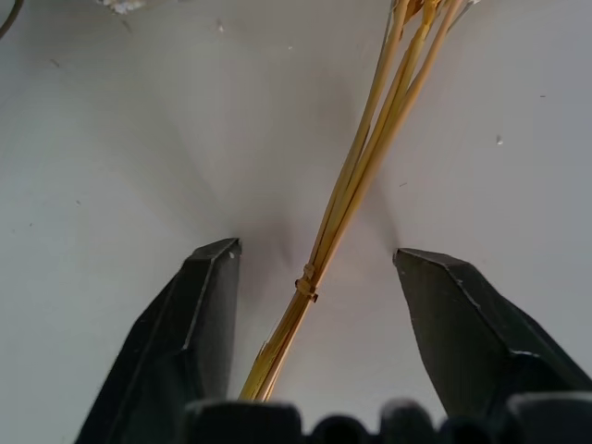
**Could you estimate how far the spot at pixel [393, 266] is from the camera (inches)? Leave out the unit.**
4.3

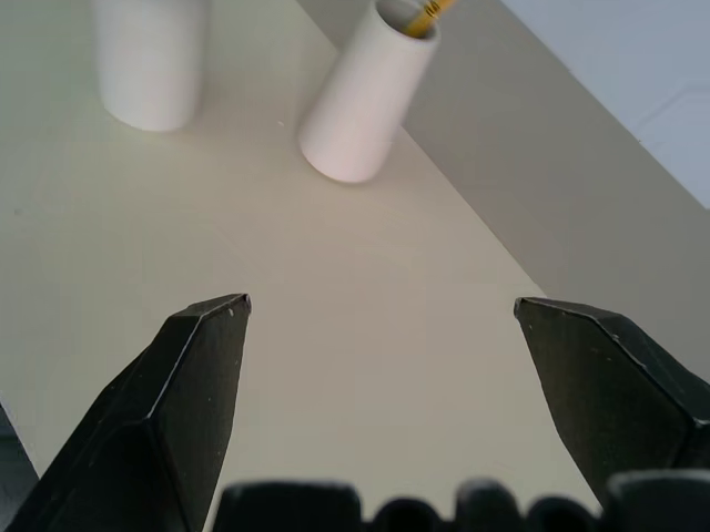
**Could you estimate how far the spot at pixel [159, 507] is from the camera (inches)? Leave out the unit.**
2.4

